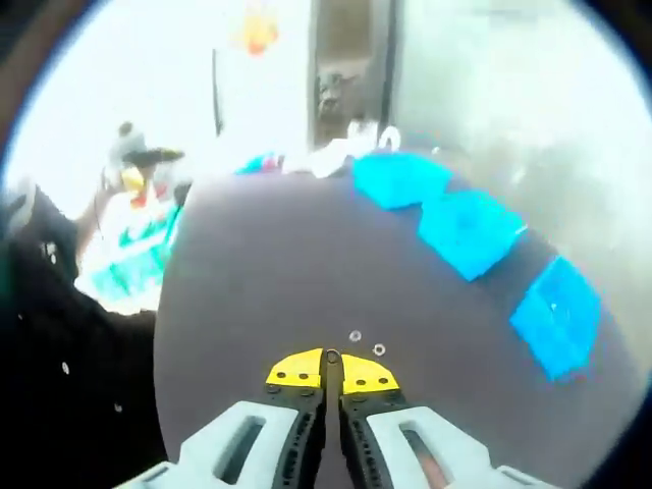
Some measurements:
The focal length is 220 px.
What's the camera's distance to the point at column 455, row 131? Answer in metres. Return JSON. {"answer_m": 0.484}
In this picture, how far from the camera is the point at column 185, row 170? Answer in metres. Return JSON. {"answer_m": 1.358}
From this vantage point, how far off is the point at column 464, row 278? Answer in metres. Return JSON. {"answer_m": 0.237}
